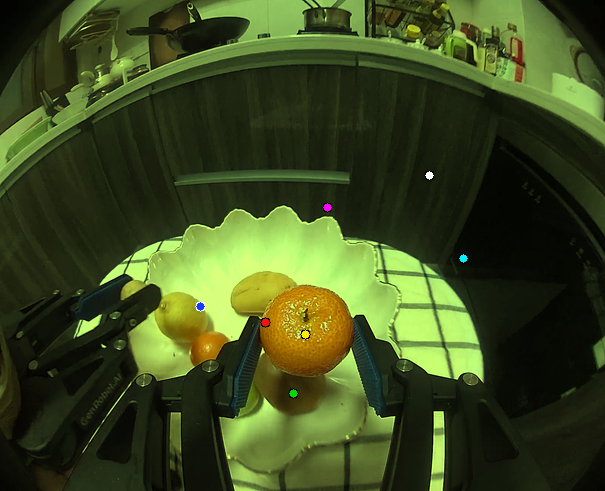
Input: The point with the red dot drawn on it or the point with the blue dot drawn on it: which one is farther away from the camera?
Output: point with the blue dot drawn on it
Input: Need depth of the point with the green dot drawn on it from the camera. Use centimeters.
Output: 16.3
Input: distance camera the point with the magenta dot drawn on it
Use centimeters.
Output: 71.8
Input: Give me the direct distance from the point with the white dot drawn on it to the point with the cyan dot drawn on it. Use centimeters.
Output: 30.0
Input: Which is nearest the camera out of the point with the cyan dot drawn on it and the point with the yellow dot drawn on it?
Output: point with the yellow dot drawn on it
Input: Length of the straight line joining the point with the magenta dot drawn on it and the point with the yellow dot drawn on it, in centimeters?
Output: 65.5
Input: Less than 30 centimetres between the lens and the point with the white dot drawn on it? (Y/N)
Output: N.
